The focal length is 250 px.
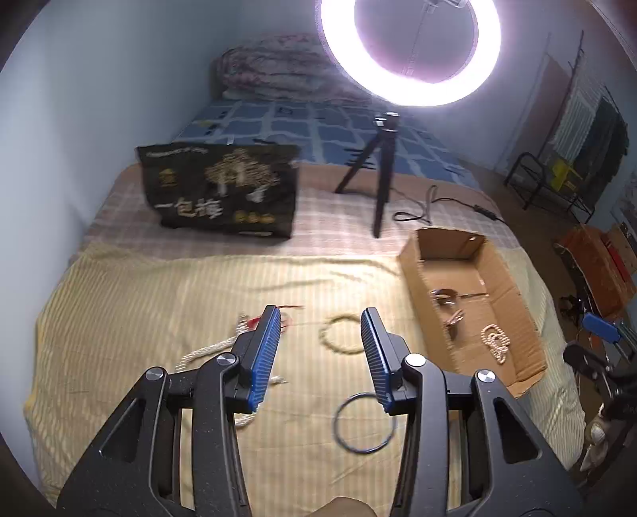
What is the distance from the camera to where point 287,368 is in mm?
247

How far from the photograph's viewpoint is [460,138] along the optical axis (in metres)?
1.577

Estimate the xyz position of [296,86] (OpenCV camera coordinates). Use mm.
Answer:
(-94, -705, 878)

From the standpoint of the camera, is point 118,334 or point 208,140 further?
point 208,140

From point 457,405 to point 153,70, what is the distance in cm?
79.0

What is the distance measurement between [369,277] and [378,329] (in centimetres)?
24.8

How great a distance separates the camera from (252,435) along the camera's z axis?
0.190 meters

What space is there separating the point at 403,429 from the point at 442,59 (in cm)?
47.2

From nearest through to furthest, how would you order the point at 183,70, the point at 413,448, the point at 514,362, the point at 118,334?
the point at 413,448 → the point at 118,334 → the point at 514,362 → the point at 183,70

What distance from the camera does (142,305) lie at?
0.253 m

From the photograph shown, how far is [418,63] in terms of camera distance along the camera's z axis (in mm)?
241

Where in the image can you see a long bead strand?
[207,352]

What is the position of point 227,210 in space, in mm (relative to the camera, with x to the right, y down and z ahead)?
(-128, -57, 327)

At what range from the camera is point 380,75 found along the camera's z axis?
10.01 inches

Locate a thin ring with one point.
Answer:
[364, 424]

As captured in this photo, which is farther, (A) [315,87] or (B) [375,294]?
(A) [315,87]

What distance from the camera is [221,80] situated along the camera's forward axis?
797 mm

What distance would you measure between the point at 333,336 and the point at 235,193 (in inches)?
8.84

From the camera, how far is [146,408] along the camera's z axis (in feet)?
0.157
